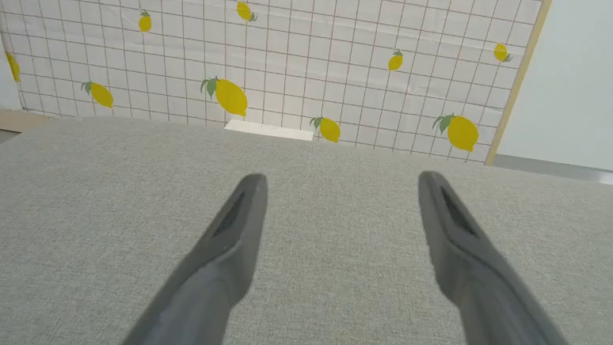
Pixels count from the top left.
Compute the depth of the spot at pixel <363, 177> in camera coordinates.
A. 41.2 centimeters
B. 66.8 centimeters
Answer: A.
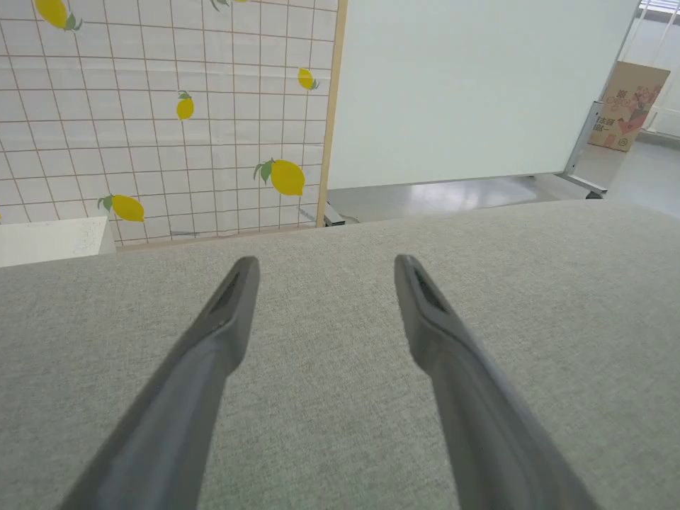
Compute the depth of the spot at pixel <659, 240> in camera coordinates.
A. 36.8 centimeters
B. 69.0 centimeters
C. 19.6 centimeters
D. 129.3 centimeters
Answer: A.
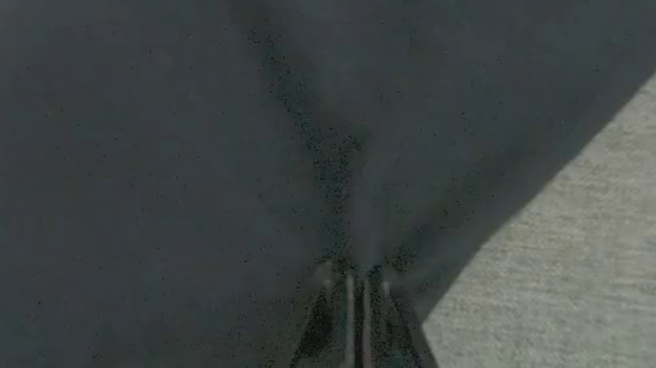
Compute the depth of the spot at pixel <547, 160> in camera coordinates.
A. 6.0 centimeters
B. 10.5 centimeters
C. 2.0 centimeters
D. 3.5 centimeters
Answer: B.
